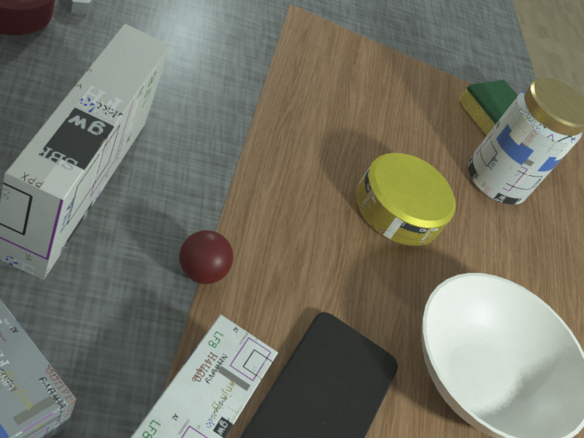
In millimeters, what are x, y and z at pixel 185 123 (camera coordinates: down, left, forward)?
(-84, 93, 706)

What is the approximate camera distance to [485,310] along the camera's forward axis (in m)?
0.670

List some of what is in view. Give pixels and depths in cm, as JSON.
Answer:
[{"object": "bowl", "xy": [503, 358], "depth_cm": 66.3}, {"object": "box", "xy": [77, 151], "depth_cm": 52.2}]

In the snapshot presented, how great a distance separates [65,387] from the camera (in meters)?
0.474

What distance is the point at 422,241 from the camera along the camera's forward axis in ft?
2.315

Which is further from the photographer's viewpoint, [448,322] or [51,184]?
[448,322]

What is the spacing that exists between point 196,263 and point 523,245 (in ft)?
1.136

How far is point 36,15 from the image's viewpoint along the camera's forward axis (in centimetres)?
68.9

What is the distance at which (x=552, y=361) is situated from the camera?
25.80 inches

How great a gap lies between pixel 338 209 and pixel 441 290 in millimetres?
124

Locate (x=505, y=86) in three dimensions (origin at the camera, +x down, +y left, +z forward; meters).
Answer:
(-0.145, -0.234, 0.887)

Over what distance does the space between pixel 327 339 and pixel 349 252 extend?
0.328 ft

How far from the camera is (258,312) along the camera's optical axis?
607 mm

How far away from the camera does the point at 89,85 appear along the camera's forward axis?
0.563 m

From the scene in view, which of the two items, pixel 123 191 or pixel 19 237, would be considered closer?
pixel 19 237

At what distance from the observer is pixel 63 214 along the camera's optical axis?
51.7 cm

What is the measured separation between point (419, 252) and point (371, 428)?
0.187 meters
